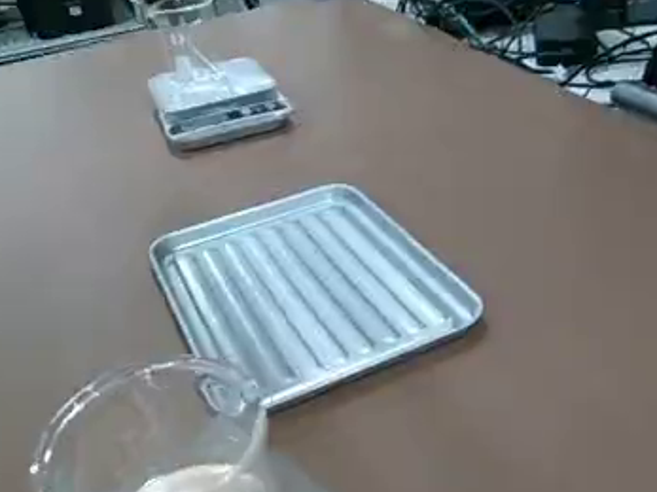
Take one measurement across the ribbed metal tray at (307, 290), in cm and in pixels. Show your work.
Real span ≈ 19.7 cm
Edge pixels: (186, 336), (416, 242)
Span in the image = sqrt((416 - 186)^2 + (336 - 242)^2) = 248 px
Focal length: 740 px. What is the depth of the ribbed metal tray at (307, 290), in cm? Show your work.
Depth = focal length * real span / span in the image = 740 * 19.7 / 248 = 58.8 cm
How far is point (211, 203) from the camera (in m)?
0.728
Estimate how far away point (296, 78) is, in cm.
102.1
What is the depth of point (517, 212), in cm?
65.5
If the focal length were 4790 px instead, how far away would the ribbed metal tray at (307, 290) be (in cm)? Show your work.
Depth = focal length * real span / span in the image = 4790 * 19.7 / 248 = 380.5 cm
